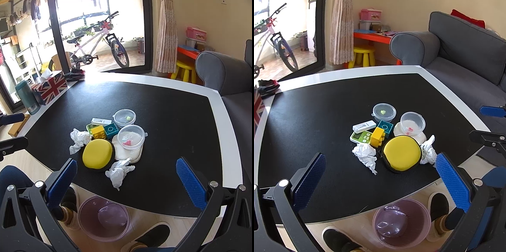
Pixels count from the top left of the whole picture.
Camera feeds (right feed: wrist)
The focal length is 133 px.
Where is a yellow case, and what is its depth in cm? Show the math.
Position in the image: (401, 153)
Edges: (384, 162), (418, 143)
Apparent size = sqrt((418 - 384)^2 + (162 - 143)^2) = 39 px
Actual size: about 7.6 cm
Distance = focal length * actual size / apparent size = 133 * 7.6 / 39 = 25.9 cm
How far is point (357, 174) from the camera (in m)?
0.239
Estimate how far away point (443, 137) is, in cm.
33.0
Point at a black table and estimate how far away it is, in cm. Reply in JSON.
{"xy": [315, 127], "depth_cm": 30.8}
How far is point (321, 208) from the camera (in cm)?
17.7
